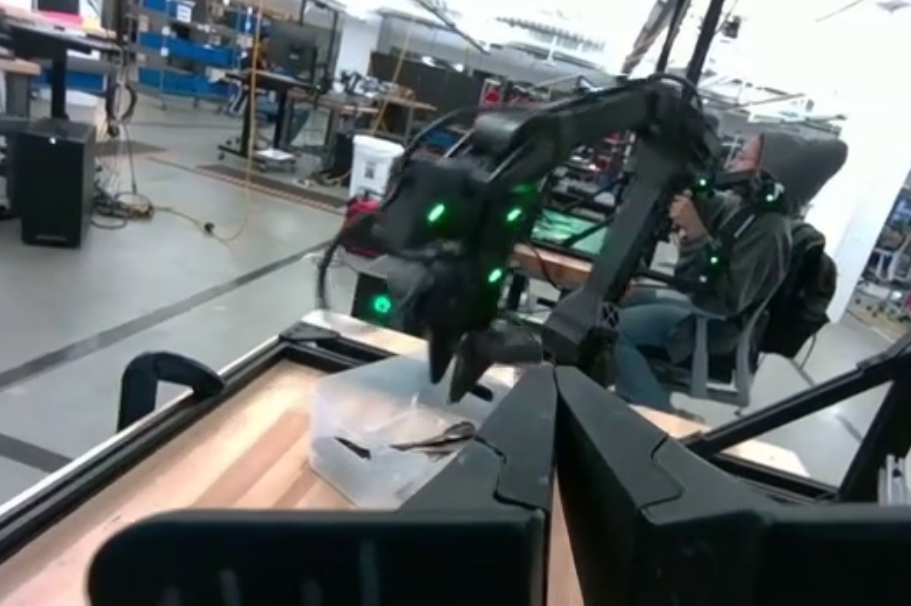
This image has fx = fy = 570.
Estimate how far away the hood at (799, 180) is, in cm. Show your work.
Real size ~ 21.9 cm
Opposite edges: (796, 209), (805, 136)
Size in pixels = sqrt((805 - 796)**2 + (209 - 136)**2) = 74 px
Distance = focal length * real size / size in pixels = 570 * 21.9 / 74 = 168.7 cm
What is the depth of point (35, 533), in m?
0.41
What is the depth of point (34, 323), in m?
2.26
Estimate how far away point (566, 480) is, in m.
0.09
